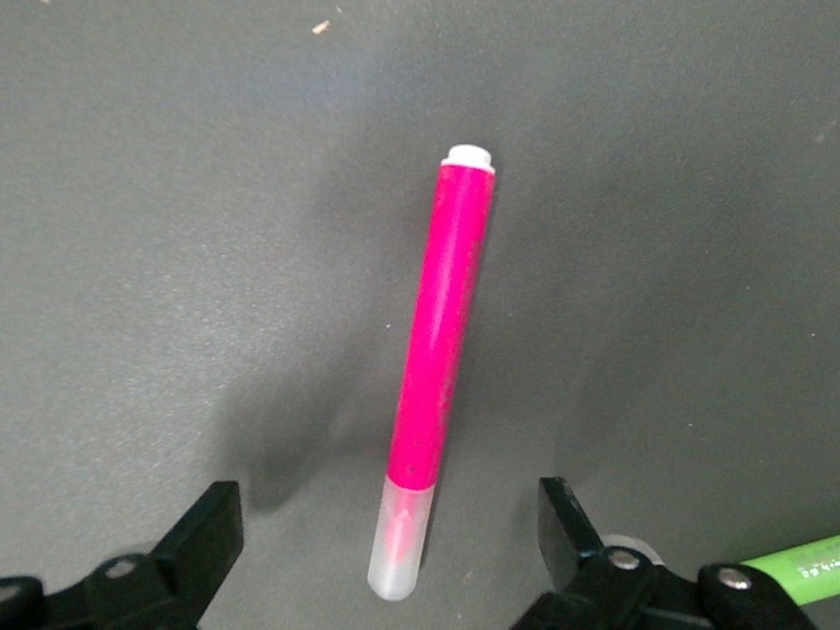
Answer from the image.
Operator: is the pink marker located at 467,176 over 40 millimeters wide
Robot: no
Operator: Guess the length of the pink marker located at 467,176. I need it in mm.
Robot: 137
